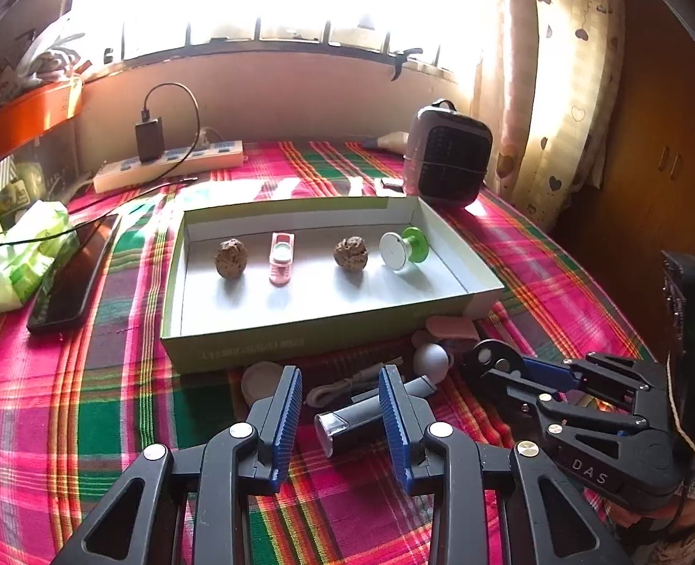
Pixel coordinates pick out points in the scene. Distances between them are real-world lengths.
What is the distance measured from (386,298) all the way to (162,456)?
194 millimetres

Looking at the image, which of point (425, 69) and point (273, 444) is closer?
point (273, 444)

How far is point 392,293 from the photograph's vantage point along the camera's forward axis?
236 mm

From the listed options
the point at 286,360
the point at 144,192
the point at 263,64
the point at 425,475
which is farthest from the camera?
the point at 263,64

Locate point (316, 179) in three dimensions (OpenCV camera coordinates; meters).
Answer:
(-0.043, -0.146, 0.394)

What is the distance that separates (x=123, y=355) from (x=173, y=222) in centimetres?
16.9

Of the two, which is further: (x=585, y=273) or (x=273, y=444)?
(x=585, y=273)

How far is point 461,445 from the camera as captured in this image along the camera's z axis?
6.7 cm

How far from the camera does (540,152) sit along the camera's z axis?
2.294 ft

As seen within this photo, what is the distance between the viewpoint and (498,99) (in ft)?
1.539

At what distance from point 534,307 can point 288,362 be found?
0.245m

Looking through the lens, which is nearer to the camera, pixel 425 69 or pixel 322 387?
pixel 322 387

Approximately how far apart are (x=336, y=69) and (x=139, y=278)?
546 millimetres

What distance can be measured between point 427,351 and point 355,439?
74 millimetres

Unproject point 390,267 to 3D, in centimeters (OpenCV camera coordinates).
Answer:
(3.8, -1.4, 25.7)

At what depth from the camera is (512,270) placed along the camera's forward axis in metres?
0.300

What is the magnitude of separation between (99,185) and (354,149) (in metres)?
0.469

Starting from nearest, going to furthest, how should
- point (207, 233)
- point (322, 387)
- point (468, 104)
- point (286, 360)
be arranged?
1. point (322, 387)
2. point (286, 360)
3. point (207, 233)
4. point (468, 104)

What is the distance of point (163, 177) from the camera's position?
14.15 inches

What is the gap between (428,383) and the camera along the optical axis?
0.149m

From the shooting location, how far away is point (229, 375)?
16.1 centimetres

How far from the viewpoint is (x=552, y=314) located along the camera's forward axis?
0.254m

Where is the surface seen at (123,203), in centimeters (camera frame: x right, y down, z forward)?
(-29.6, -11.0, 29.8)
